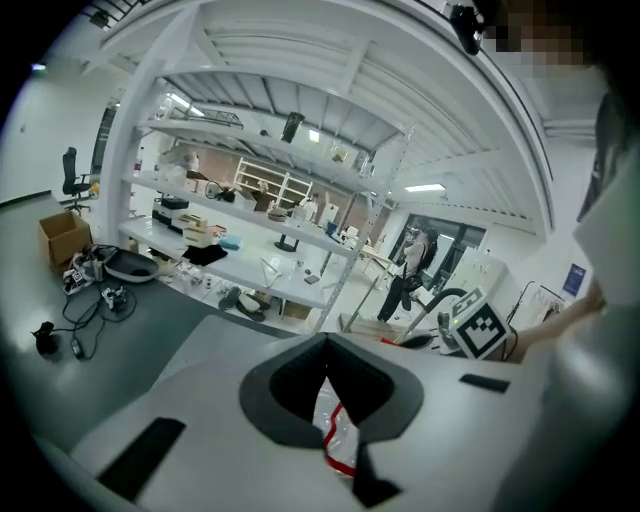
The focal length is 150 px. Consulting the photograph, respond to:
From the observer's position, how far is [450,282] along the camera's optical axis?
8.587 feet

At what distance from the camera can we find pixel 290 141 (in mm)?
700

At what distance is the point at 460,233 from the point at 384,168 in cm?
272.0

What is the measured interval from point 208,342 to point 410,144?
340.2 cm

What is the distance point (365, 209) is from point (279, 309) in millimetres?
4964

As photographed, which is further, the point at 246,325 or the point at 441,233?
the point at 441,233

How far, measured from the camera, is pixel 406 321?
2.56m

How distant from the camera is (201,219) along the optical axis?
118.5 centimetres

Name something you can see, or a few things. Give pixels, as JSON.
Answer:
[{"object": "plastic bag", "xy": [328, 425]}]

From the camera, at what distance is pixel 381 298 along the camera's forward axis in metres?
3.10

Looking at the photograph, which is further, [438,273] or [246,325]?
[438,273]

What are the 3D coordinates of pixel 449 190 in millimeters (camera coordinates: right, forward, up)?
(2890, 2693, 1562)

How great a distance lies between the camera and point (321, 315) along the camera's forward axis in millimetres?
1080

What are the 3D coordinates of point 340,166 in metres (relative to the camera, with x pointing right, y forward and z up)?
(0.091, 0.723, 0.487)

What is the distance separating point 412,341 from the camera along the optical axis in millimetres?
228

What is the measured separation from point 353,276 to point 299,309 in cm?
250.5

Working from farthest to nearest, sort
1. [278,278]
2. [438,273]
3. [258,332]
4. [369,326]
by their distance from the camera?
[438,273]
[369,326]
[278,278]
[258,332]

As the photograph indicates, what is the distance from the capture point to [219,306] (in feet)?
3.52
